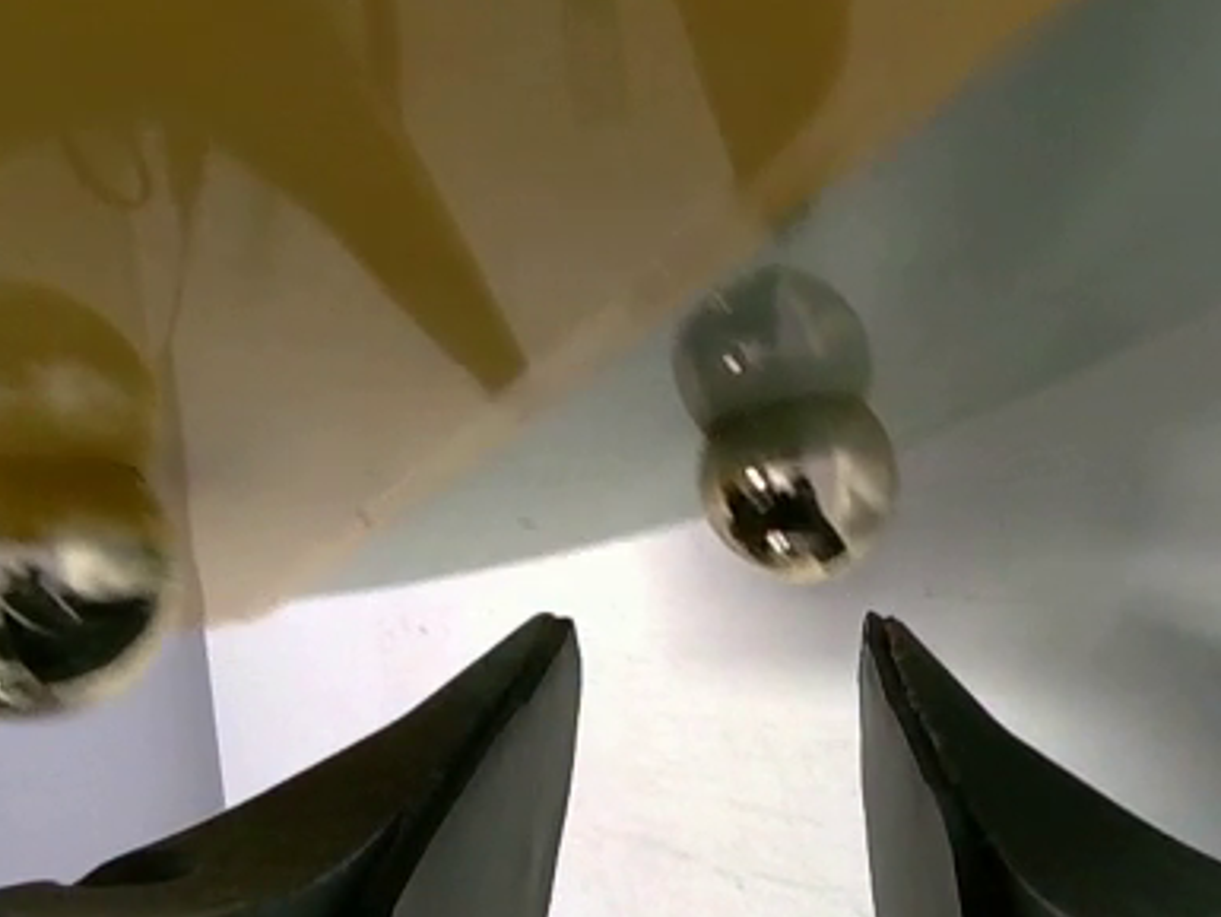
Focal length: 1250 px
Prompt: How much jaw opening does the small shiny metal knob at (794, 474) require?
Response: about 23mm

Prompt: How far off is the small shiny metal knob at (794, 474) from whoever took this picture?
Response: about 142mm

